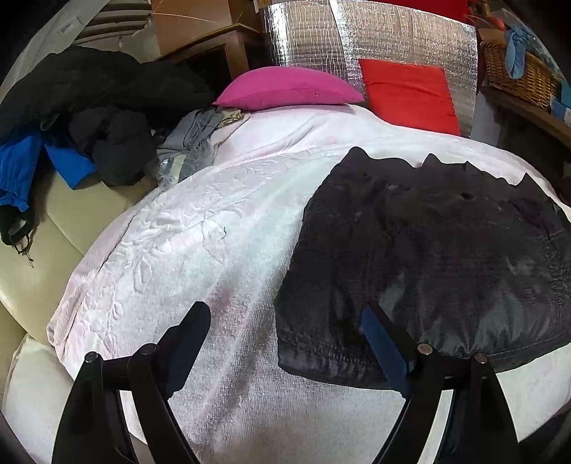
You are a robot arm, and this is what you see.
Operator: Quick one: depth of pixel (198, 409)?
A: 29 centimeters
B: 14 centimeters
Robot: B
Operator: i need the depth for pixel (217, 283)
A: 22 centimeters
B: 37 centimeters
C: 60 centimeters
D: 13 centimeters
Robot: A
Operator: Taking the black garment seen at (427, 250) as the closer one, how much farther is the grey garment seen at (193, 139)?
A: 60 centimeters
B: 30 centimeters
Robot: B
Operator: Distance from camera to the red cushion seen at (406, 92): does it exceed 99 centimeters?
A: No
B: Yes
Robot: A
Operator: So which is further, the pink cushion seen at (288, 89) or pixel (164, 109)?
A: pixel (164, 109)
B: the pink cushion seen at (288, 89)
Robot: B
